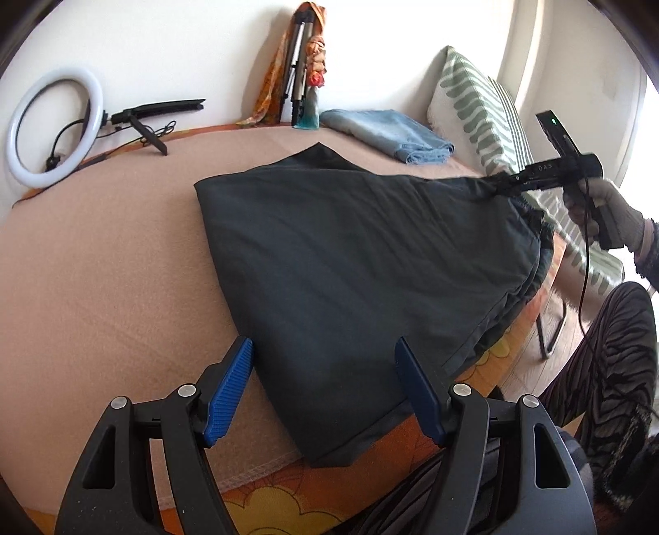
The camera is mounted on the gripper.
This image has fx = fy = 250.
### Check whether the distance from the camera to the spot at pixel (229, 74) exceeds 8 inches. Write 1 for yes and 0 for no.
1

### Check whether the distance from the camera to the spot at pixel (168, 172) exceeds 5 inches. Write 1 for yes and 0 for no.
1

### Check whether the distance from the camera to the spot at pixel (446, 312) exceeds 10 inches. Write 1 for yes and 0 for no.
0

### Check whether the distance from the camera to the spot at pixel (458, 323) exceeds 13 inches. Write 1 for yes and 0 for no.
0

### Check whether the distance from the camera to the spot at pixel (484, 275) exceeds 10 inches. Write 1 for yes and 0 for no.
0

